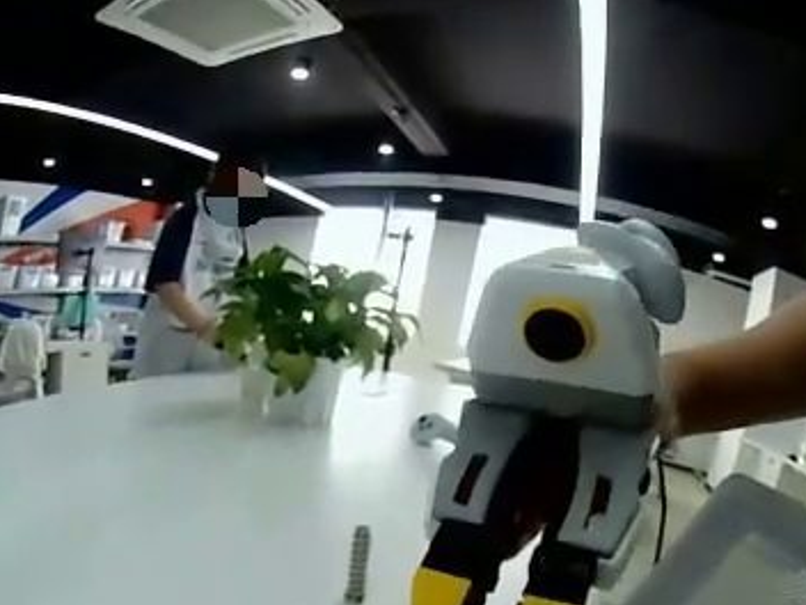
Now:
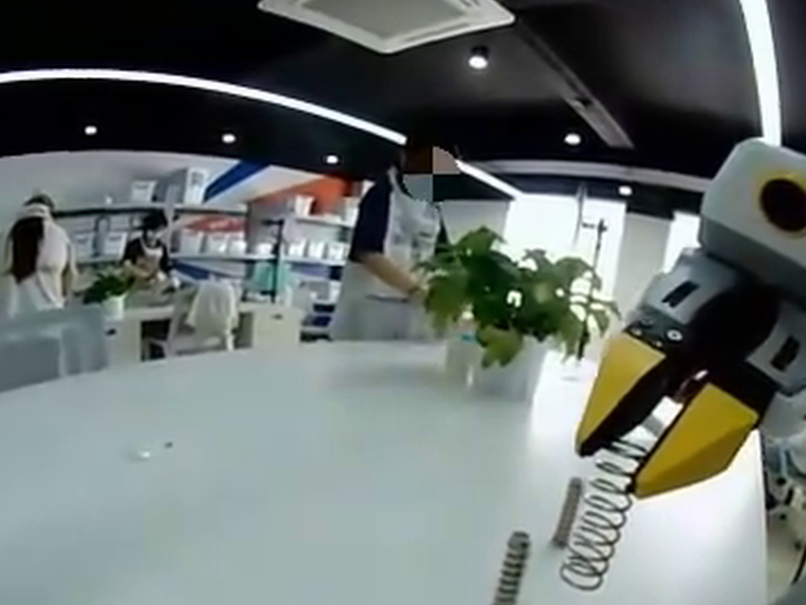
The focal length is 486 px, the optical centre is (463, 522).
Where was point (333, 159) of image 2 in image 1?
[148, 181]
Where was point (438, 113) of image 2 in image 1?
[255, 128]
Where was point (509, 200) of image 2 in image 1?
[319, 215]
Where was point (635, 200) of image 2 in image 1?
[445, 207]
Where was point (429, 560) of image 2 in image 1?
out of view
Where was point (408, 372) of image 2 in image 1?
[207, 407]
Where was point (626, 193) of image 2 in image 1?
[437, 201]
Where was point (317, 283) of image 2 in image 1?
[126, 313]
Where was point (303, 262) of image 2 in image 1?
[113, 292]
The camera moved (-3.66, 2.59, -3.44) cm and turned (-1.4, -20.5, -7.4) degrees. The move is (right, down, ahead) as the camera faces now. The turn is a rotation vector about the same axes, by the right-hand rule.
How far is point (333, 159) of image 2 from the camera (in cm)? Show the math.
Match in image 1: (148, 181)
Lens distortion: too large to triangulate
Depth by eye ≈ 427.7 cm
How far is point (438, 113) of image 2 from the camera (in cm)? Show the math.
Match in image 1: (255, 128)
Lens distortion: too large to triangulate
Depth by eye ≈ 375.4 cm
